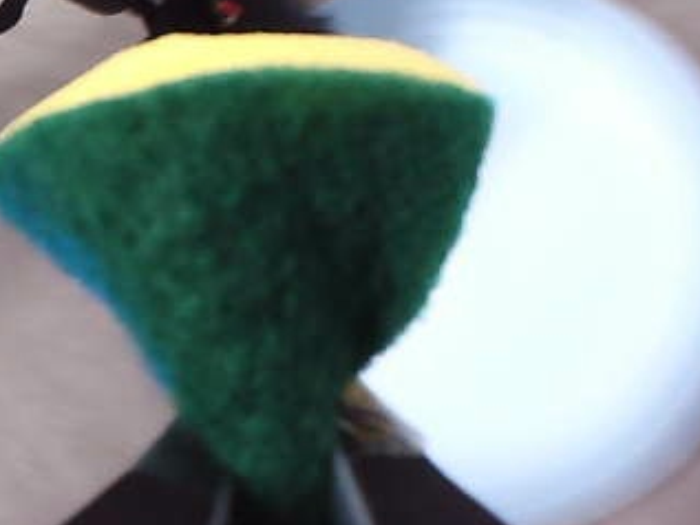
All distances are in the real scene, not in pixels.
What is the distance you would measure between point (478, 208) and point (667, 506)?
0.12 meters

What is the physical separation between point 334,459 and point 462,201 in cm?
3.2

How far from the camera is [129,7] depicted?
335mm

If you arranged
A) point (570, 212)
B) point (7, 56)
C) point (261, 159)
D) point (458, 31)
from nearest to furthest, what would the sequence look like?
point (261, 159), point (570, 212), point (458, 31), point (7, 56)

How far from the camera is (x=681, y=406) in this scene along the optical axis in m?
0.35

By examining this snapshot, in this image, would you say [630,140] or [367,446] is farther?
[630,140]

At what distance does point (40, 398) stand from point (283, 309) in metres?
0.32

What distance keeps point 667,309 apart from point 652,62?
100mm

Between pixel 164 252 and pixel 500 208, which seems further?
pixel 500 208

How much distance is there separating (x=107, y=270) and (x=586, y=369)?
0.920 feet

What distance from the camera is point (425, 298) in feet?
0.37

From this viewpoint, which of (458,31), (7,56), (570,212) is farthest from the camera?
(7,56)

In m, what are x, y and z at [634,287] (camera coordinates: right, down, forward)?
(0.102, 0.009, 0.369)

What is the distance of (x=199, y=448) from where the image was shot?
0.12 meters

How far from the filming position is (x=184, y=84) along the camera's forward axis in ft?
0.32

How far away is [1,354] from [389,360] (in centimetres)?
16.3

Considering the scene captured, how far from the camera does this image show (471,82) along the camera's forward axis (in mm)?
411

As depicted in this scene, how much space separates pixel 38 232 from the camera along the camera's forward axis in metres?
0.11

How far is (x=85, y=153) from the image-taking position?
0.10m

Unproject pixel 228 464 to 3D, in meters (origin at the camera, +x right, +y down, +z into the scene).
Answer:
(-0.014, 0.022, 0.112)

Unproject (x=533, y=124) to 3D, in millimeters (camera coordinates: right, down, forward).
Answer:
(73, -55, 399)

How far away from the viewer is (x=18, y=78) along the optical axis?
464 mm

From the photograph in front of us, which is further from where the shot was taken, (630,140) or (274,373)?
(630,140)
